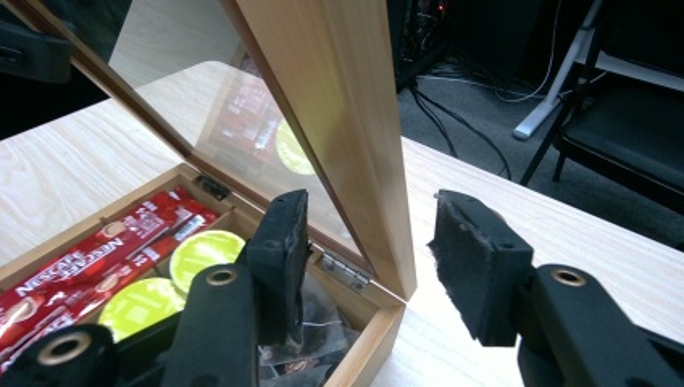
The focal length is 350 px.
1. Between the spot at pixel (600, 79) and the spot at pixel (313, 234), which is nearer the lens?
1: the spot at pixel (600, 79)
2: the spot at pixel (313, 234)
2
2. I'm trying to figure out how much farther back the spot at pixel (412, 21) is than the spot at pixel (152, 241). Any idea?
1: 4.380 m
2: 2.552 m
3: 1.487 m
3
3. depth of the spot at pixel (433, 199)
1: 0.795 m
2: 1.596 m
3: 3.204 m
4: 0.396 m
4
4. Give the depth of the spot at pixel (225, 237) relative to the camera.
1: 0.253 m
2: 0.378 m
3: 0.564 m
1
